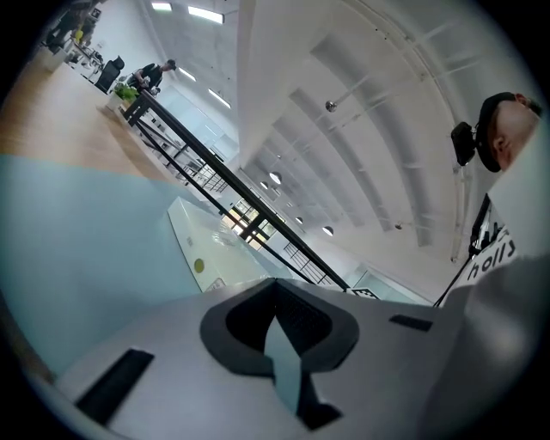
Could you figure out which of the point at (318, 194) and the point at (366, 145) is farther away? Answer: the point at (318, 194)
Tell me how far into the scene the point at (362, 223) sits, measured from the camera. Answer: 16.4ft
Looking at this photo, what's the depth of the point at (315, 134)? Answer: 11.5ft
Is it the point at (339, 119) or the point at (382, 222) that's farther from the camera? Answer: the point at (382, 222)
How far away does the point at (388, 174) sit from the point where this was shot? Answer: 8.9ft
Distance from the point at (382, 222) to the point at (339, 119)? Answer: 12.9ft
